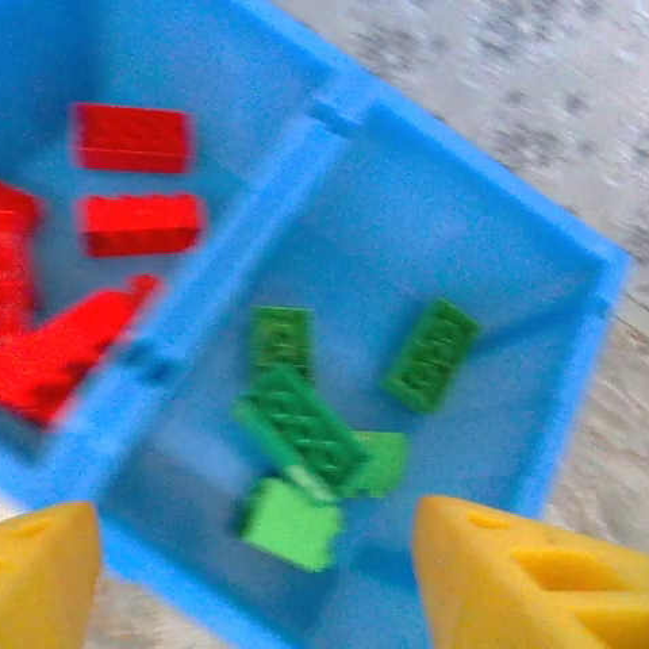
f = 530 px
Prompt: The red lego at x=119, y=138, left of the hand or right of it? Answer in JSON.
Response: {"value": "left"}

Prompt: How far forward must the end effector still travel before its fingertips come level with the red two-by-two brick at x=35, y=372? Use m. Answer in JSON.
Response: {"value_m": 0.118}

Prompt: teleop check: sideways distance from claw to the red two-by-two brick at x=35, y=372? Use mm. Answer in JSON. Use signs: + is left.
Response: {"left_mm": 89}

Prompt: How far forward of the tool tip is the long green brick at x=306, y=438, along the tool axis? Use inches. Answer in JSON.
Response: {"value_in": 5.2}

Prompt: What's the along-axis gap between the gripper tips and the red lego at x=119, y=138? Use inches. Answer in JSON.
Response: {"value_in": 10.0}

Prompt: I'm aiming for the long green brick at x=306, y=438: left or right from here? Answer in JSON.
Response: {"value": "right"}

